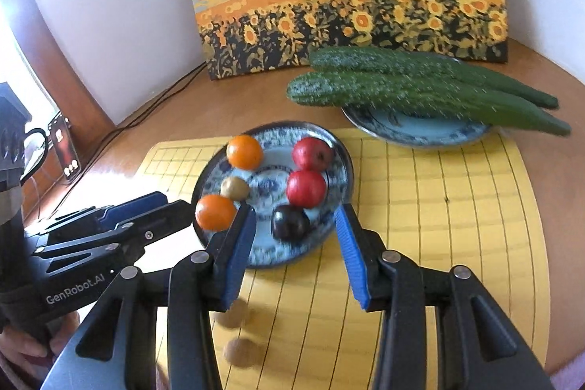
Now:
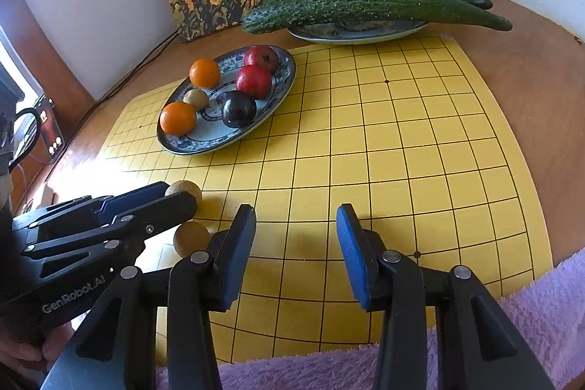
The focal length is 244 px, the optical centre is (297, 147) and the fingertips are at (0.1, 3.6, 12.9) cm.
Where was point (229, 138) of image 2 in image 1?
[277, 254]
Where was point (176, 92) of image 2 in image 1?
[211, 164]
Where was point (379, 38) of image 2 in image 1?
[443, 147]
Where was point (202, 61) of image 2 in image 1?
[242, 139]
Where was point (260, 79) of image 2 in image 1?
[315, 189]
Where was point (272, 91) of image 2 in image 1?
[325, 197]
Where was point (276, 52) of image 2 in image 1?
[331, 146]
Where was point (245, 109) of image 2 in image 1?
[299, 227]
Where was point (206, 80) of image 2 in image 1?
[247, 163]
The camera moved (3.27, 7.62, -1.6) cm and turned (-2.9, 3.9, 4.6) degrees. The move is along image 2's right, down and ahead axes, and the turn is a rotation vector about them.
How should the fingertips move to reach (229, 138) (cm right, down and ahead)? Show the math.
Match in image 1: (277, 254)
Lens distortion: too large to triangulate
Depth by eye: about 16.9 cm
Right of the camera = (x - centre x) * depth / focal length = (229 - 297) * 16.9 / 244 = -4.7 cm
Down from the camera = (y - centre y) * depth / focal length = (138 - 147) * 16.9 / 244 = -0.6 cm
Offset = (right, down, depth) - fingertips = (-4.7, -0.6, 16.9) - (0.1, 3.6, 12.9) = (-4.8, -4.2, 4.0) cm
Between the fingers? no
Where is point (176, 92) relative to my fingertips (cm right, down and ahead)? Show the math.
Match in image 1: (211, 164)
Lens distortion: too large to triangulate
Depth by eye: about 24.7 cm
Right of the camera: about -13.6 cm
Down from the camera: about -6.1 cm
Offset = (right, down, depth) - fingertips = (-13.6, -6.1, 24.7) - (0.1, 3.6, 12.9) = (-13.7, -9.7, 11.8) cm
Between the fingers? no
